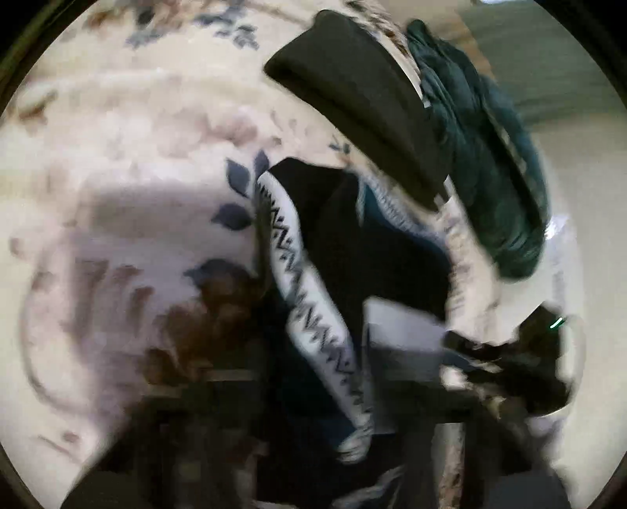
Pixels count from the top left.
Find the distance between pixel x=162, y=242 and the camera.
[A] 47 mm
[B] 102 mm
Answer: B
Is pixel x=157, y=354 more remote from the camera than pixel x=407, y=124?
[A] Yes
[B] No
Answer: B
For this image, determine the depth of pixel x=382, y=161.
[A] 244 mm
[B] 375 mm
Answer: A
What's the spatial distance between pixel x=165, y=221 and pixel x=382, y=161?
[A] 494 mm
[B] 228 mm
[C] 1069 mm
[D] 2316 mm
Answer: B
